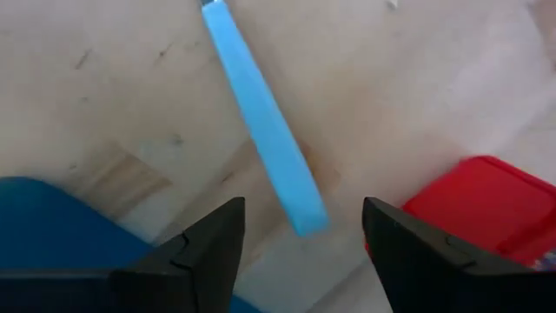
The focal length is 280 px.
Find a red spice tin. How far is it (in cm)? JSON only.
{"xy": [473, 204], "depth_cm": 10.4}
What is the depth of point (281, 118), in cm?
10.1
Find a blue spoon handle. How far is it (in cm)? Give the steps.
Pixel: (260, 130)
Edges: (245, 122), (278, 107)
Apparent size = sqrt((278 - 245)**2 + (122 - 107)**2) = 36 px
True size ~ 1.3 cm
Depth = focal length * true size / apparent size = 280 * 1.3 / 36 = 10.1 cm
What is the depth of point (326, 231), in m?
0.133
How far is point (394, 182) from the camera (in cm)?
12.6
